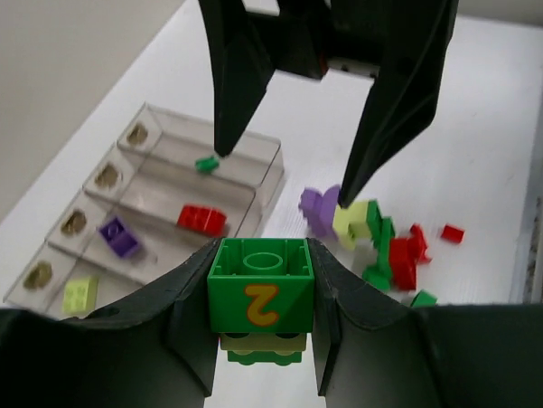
[request] Along the viewing direction, how far away is the bins located at 249,147?
(A) 522mm (B) 1018mm
[reply] A
[request] What's the distance to pixel 335,221 from the camera position?
(A) 1603mm (B) 201mm (C) 401mm (D) 802mm
[reply] C
[request] From the camera, how far is the purple brick located at 120,238?
(A) 320mm (B) 455mm
[reply] B
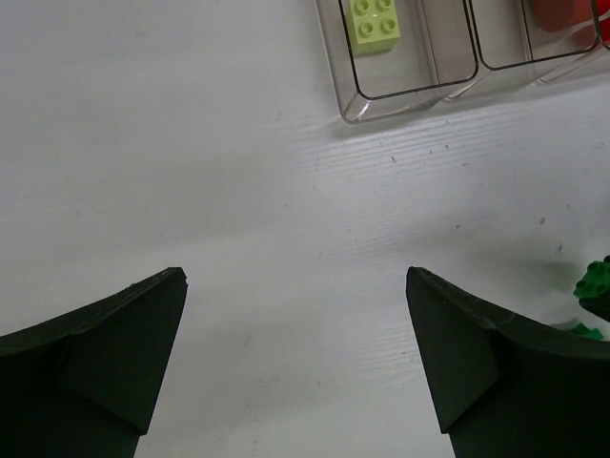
[request] Along the viewing direction, how far away is the yellow-green lego located at 375,19?
(A) 170mm (B) 261mm
[reply] B
[request] What's the distance to the green lego located at 596,281 from the camera position?
(A) 271mm (B) 574mm
[reply] A
[request] From the camera, how far is pixel 80,346?
(A) 83mm (B) 43mm
[reply] A
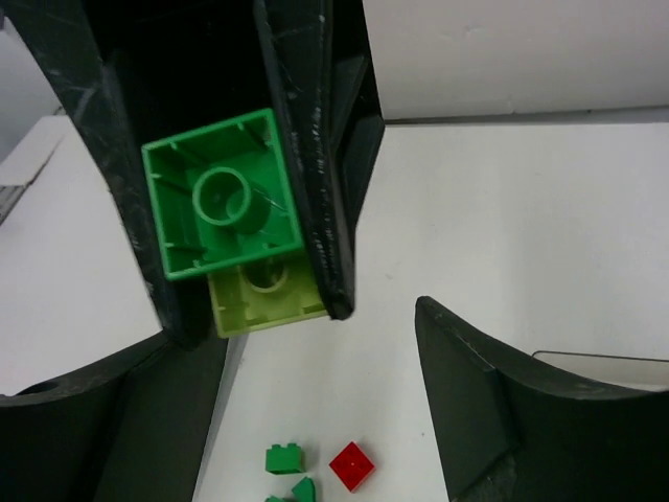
[request] Along the viewing direction, how far away is the green lego located at 282,458?
(A) 1484mm (B) 392mm (C) 763mm
[reply] B
[request] What's the distance to pixel 391,400 from the camera position?
(A) 1486mm (B) 801mm (C) 2757mm (D) 431mm
[reply] D
[request] From the camera, how far is pixel 141,100?
(A) 101mm (B) 162mm
[reply] A
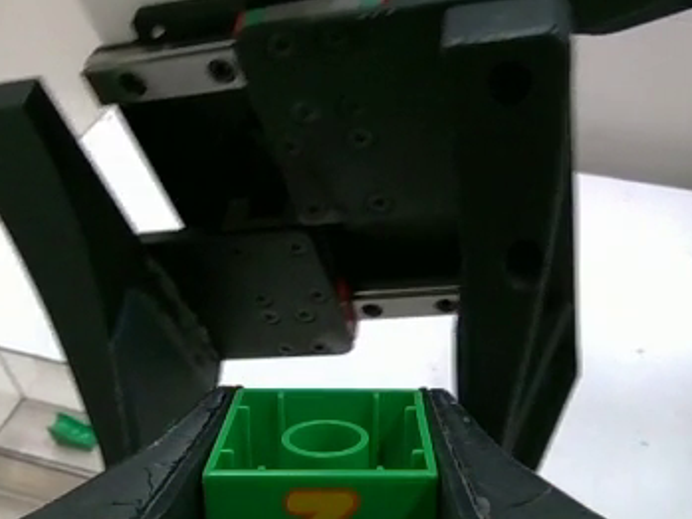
[request] Along the viewing direction, how far away is pixel 589,129?
(A) 797mm (B) 3072mm (C) 1959mm (D) 1250mm
[reply] A
[request] What's the distance to pixel 84,207 from the camera position?
(A) 160mm (B) 108mm
[reply] A
[request] From the camera, how far is pixel 496,214?
(A) 142mm (B) 251mm (C) 445mm
[reply] A
